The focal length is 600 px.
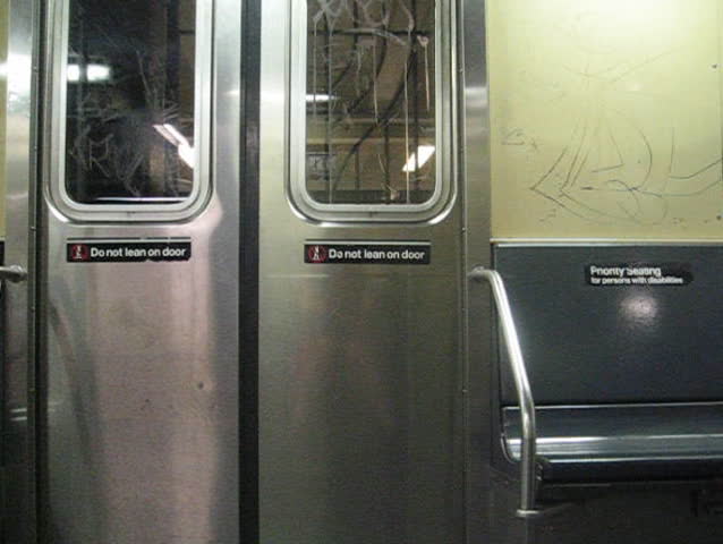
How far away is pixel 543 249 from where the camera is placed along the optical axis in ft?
6.70

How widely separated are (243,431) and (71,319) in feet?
2.31

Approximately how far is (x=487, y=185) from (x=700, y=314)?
878 mm

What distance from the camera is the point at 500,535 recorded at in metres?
2.04

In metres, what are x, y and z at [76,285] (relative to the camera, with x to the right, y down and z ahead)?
(-0.99, 0.05, 2.07)

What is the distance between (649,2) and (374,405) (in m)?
1.74

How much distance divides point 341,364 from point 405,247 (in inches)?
18.4

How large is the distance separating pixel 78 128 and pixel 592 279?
1.86 m

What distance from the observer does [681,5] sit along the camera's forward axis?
84.7 inches

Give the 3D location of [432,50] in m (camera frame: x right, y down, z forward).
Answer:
(0.26, -0.80, 2.16)

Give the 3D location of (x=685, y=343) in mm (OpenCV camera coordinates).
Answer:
(1128, 251, 2086)

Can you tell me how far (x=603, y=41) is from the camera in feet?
6.95

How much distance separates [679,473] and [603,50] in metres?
1.42

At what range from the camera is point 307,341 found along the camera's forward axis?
82.3 inches

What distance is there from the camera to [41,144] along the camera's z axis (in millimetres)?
2084

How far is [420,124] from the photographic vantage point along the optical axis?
84.2 inches

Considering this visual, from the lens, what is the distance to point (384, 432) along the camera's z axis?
209 centimetres

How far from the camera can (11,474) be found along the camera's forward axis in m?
2.02
